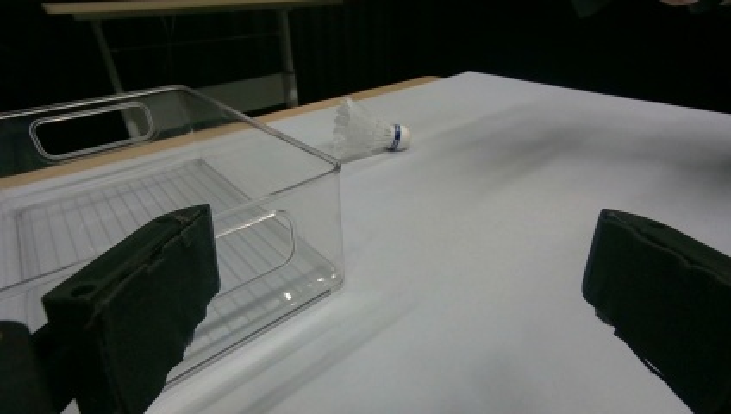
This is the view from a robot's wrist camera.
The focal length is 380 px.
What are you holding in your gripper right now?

Nothing

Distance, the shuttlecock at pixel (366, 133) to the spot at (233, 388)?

263 millimeters

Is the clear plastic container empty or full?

The clear container looks empty.

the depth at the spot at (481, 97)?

572 millimeters

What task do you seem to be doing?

Possibly putting the shuttlecock in the bin

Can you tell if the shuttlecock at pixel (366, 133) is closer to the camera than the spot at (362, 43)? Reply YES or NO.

YES

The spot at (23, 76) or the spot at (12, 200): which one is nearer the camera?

the spot at (12, 200)

